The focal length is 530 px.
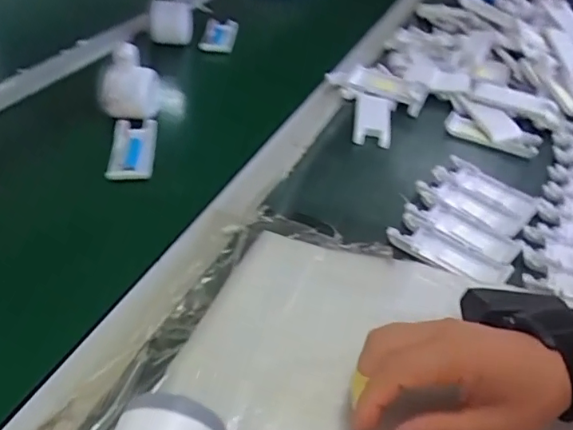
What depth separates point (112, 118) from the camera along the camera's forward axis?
0.608 meters

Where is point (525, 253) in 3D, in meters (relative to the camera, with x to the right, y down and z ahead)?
(0.211, 0.034, 0.471)

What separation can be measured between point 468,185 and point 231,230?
0.258m

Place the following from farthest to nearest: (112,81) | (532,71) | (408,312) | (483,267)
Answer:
(532,71), (112,81), (483,267), (408,312)

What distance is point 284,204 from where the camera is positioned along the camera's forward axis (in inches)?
20.07

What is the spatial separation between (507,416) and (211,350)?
0.191 metres

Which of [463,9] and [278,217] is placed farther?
[463,9]

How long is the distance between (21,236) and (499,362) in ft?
2.049

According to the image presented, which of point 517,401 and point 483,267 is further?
point 483,267

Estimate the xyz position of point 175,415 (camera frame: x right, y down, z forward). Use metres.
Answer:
(-0.057, 0.103, 0.274)

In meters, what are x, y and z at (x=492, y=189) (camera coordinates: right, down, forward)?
(0.214, -0.026, 0.553)

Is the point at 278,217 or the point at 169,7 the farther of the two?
the point at 169,7

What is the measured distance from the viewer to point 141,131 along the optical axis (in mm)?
579

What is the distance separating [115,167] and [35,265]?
0.916ft

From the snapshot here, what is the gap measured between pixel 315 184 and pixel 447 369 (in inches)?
10.69

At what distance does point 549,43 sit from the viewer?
745mm

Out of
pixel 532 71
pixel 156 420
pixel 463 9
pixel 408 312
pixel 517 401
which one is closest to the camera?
pixel 156 420

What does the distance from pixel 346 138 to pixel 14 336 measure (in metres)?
0.531

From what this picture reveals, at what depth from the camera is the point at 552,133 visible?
2.069 ft

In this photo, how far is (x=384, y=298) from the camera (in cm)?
42.2

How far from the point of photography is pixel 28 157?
26.08 inches

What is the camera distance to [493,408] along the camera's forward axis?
300mm

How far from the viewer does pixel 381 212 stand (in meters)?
0.528
